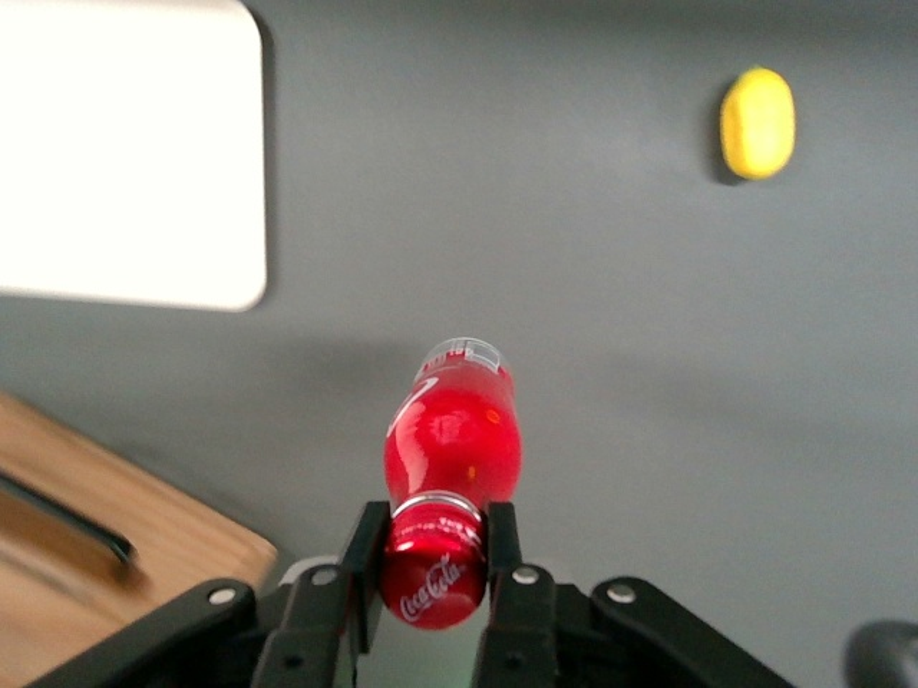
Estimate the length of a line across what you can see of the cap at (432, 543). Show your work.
Actual size: about 3.2 cm
Edge pixels: (432, 492), (432, 628)
Size in the image = 628 - 492 = 136 px
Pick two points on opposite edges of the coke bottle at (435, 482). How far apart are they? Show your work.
Actual size: about 4.4 cm
Edge pixels: (386, 481), (515, 485)
Size in the image = sqrt((515 - 386)^2 + (485 - 481)^2) = 129 px
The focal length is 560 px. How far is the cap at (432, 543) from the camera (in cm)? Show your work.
Distance from the camera = focal length * actual size / size in the image = 560 * 3.2 / 136 = 13.2 cm
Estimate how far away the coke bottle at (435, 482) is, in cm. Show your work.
Distance from the camera = focal length * actual size / size in the image = 560 * 4.4 / 129 = 19.1 cm
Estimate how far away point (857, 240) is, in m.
0.498
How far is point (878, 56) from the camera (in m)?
0.461
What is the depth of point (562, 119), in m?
0.479
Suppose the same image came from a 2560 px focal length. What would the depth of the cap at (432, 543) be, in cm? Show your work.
Distance from the camera = focal length * actual size / size in the image = 2560 * 3.2 / 136 = 60.2 cm
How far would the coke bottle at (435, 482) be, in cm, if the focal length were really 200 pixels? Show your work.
Distance from the camera = focal length * actual size / size in the image = 200 * 4.4 / 129 = 6.8 cm
